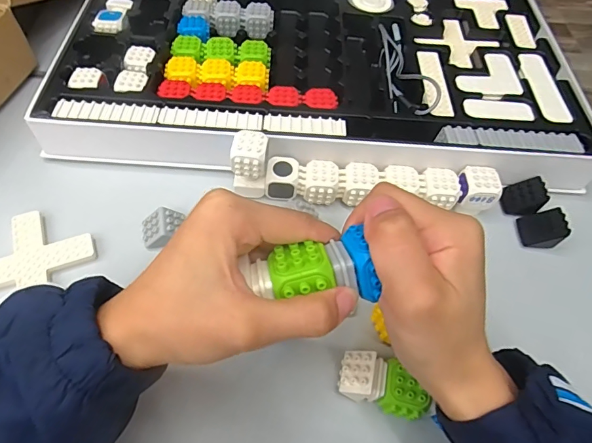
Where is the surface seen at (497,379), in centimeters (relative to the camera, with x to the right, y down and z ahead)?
(9.7, 7.7, 21.2)

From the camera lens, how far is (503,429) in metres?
0.207

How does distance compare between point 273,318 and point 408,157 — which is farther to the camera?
point 408,157

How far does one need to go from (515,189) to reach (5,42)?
0.535 m

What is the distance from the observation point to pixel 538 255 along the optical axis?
40.3 centimetres

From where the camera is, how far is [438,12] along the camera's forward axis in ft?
1.708

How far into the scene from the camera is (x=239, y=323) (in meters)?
0.178

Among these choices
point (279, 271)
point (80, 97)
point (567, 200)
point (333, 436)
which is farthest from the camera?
point (567, 200)

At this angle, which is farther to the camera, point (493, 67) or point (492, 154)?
point (493, 67)

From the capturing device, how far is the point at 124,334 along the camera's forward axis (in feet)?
0.632

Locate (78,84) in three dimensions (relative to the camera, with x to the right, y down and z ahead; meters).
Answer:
(-0.218, -0.138, 0.402)

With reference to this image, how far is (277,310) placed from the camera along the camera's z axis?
0.181m

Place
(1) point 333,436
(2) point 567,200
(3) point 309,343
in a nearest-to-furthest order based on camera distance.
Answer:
(1) point 333,436
(3) point 309,343
(2) point 567,200

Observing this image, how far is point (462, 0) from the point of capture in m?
0.534

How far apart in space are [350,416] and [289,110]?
273 millimetres

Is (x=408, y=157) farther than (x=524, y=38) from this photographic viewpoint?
No

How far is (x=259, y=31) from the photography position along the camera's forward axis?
0.507 metres

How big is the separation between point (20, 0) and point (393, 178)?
0.429 meters

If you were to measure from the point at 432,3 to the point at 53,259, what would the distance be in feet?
1.698

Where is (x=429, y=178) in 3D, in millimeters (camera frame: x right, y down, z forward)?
(125, -41, 402)

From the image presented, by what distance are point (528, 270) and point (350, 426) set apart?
223 millimetres

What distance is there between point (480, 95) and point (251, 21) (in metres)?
0.275

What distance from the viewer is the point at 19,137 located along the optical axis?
42.4 centimetres
